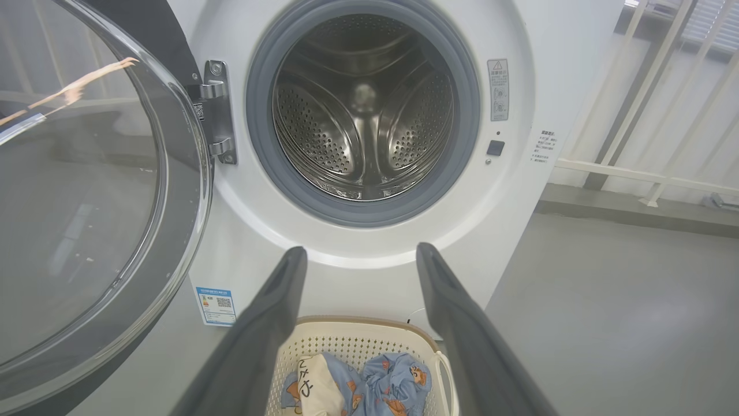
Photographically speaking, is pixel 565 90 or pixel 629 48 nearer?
pixel 565 90

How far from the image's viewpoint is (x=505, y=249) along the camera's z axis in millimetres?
507

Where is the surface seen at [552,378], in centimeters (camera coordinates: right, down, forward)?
(41.1, 34.8, 62.6)

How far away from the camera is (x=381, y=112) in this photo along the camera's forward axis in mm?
424

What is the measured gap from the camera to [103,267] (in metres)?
0.27

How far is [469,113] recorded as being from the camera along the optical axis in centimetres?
39.9

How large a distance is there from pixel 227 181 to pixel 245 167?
0.04 m

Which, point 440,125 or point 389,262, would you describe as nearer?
point 440,125

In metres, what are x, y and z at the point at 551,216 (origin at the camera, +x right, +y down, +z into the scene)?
(0.863, -0.033, 1.337)

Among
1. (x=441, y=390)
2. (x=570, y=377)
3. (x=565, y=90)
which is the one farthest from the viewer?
(x=570, y=377)

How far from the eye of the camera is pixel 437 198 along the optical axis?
471 mm

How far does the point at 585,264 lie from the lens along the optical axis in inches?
40.57

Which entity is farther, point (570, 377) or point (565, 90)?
point (570, 377)

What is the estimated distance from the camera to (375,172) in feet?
1.56

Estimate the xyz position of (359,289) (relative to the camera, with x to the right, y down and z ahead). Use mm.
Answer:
(-20, 128, 550)

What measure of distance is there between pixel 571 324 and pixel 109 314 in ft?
3.20

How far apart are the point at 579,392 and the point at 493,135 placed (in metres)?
0.60

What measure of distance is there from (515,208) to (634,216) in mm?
1355

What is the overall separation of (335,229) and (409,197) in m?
0.14

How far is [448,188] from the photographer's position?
462 mm

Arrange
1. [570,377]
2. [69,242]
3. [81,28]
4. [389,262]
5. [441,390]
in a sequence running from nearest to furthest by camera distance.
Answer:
[81,28]
[69,242]
[441,390]
[389,262]
[570,377]

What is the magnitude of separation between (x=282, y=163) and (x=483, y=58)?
317 mm

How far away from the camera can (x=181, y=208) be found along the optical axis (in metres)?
0.29
